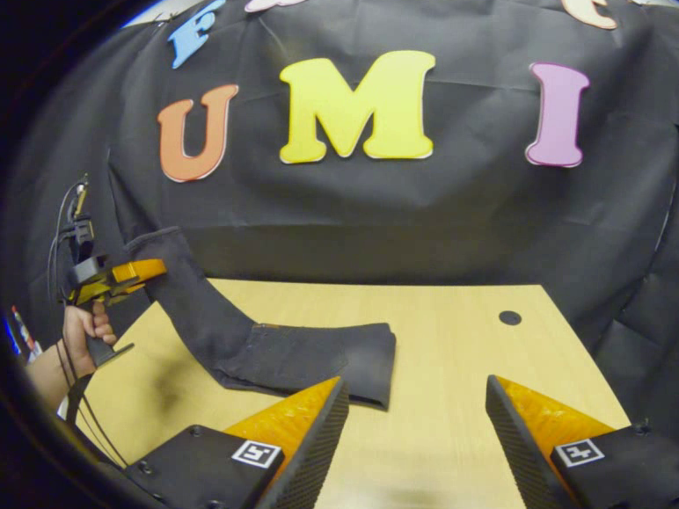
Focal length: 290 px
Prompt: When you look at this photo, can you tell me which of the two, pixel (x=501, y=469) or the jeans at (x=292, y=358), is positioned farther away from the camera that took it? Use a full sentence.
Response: Measured from the camera, the farther of pixel (x=501, y=469) and the jeans at (x=292, y=358) is the jeans at (x=292, y=358).

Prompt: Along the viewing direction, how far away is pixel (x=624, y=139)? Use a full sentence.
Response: The range from the camera to pixel (x=624, y=139) is 35.2 centimetres.

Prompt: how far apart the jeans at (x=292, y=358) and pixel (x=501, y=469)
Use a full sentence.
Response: The segment joining the jeans at (x=292, y=358) and pixel (x=501, y=469) has a length of 40.1 centimetres.

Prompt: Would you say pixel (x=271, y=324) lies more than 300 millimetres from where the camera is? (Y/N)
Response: Y

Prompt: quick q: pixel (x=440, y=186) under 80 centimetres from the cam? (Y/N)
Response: Y

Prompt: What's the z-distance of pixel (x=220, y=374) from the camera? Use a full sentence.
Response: Pixel (x=220, y=374) is at a depth of 47.2 centimetres.

